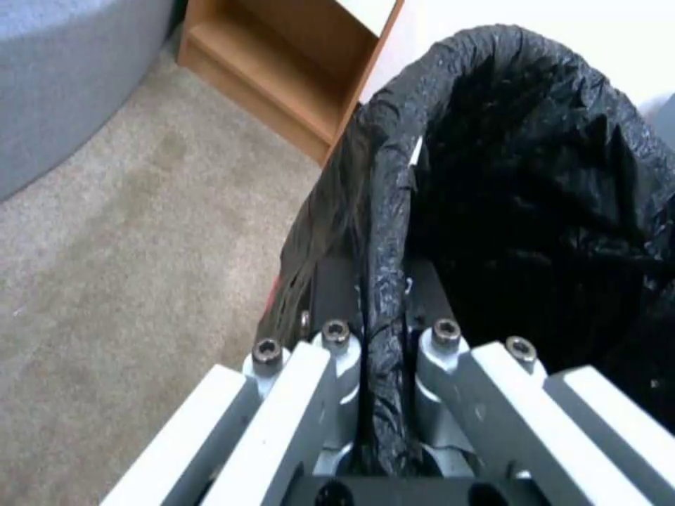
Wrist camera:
The z-distance from the camera to the surface at (219, 326) is 20 inches.
From the viewpoint of this photo, the surface at (228, 303) is 21 inches away.
Measured point to point, the surface at (219, 326) and the surface at (155, 397) are 5 inches apart.
Comparing the surface at (513, 126) and the surface at (17, 135), the more distant object is the surface at (17, 135).
The depth at the surface at (93, 276) is 18 inches.
The surface at (64, 50) appears at a camera distance of 17 inches.
From where the picture was taken, the surface at (155, 397) is about 17 inches away.
